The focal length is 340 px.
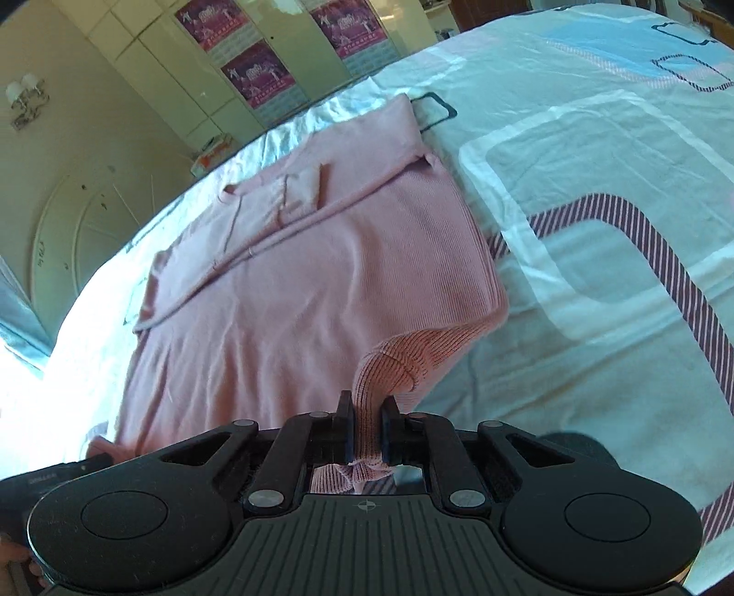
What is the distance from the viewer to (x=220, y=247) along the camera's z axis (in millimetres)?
433

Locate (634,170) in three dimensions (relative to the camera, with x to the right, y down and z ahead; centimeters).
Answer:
(22.9, -12.5, 20.4)

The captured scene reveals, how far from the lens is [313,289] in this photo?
311 millimetres

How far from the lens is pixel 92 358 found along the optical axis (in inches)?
22.03

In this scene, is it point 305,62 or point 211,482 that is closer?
point 211,482

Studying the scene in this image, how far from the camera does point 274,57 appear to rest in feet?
6.228

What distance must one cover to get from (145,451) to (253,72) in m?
2.618

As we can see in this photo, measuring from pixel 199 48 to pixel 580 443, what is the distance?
9.382 feet

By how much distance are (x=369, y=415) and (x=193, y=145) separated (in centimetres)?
297.1

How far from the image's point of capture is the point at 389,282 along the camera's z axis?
0.269 metres

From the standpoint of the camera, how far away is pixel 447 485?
2.42 inches

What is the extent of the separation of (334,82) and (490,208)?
8.318 ft

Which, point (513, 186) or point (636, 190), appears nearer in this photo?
point (636, 190)

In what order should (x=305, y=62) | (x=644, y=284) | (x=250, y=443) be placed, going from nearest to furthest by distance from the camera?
(x=250, y=443) < (x=644, y=284) < (x=305, y=62)

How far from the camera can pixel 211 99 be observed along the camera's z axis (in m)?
2.032

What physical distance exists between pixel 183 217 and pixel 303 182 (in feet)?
1.310

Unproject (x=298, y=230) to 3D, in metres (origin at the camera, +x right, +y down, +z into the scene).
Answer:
(-0.076, -0.098, 0.372)

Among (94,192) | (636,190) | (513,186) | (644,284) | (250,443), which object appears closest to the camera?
(250,443)

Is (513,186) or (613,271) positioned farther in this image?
(513,186)

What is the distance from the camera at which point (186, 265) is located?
484mm

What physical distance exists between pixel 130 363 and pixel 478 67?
0.705 meters

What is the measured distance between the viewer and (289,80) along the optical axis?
2060 mm

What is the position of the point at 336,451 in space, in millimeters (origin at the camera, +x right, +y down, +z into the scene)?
(-9, 40, 95)
